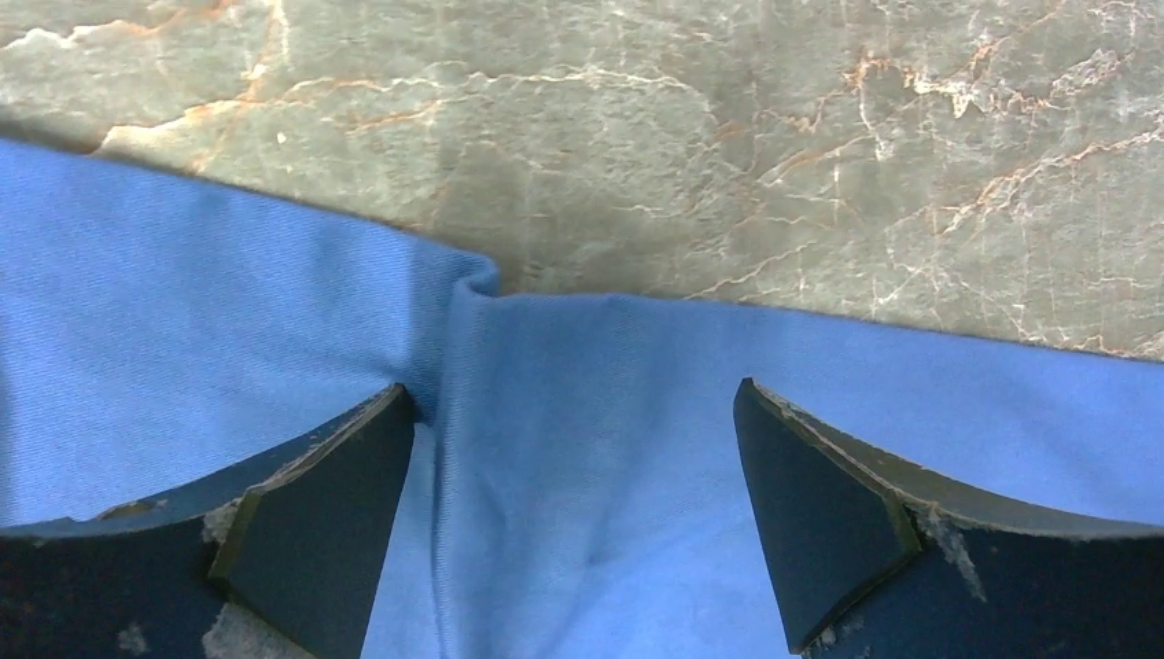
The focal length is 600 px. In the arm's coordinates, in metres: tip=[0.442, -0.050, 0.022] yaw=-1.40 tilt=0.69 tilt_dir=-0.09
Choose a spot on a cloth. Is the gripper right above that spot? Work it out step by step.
Cloth: pixel (216, 309)
Spot straight below the gripper: (566, 387)
Error right in the image ≈ -0.083 m
Error up in the image ≈ 0.024 m
Image right, in the arm's axes = (cos(yaw), sin(yaw)) = (cos(-1.40), sin(-1.40)) = (0.170, -0.985)
Image up, in the arm's axes = (-sin(yaw), cos(yaw)) = (0.985, 0.170)
Move = error right * image right + error up * image up = -0.083 * (0.170, -0.985) + 0.024 * (0.985, 0.170) = (0.010, 0.086) m
Target = tip + move = (0.442, -0.050) + (0.010, 0.086) = (0.452, 0.036) m
Length of the move = sqrt(0.010^2 + 0.086^2) = 0.087 m
Lined up (within 0.02 m)? 0.087 >= 0.02, so no
